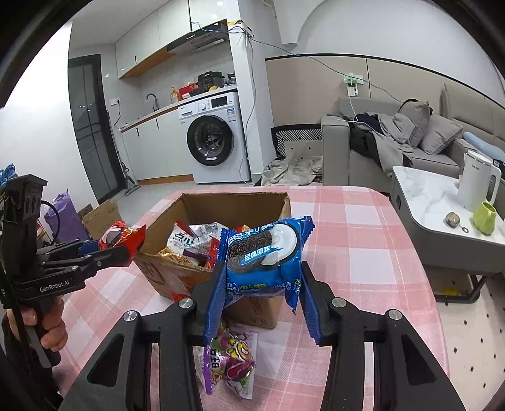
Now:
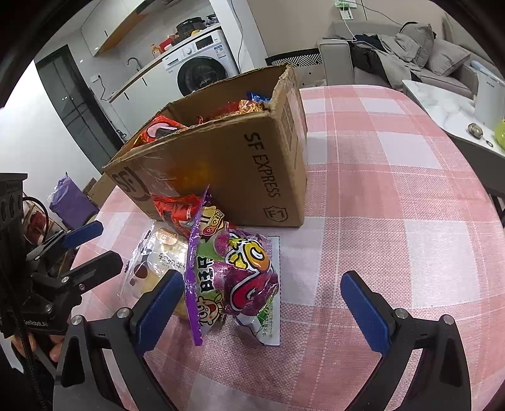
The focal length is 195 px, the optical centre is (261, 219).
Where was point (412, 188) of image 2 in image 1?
[363, 303]
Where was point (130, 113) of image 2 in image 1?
[136, 150]
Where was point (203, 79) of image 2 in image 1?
[210, 137]
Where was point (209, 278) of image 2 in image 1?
[217, 361]
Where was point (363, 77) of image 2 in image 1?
[357, 159]
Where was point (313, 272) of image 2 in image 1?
[278, 359]
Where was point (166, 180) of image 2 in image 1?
[184, 285]
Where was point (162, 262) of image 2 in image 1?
hidden
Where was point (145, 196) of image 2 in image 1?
[160, 282]
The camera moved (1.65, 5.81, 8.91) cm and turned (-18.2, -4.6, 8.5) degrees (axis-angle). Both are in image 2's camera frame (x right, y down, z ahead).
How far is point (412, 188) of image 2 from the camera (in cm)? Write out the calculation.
In image 1: (363, 303)
Lens distortion: too large to triangulate
Depth ≈ 17.2 cm
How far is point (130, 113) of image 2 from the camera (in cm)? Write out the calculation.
In image 1: (136, 150)
Lens distortion: too large to triangulate
Depth ≈ 200.6 cm
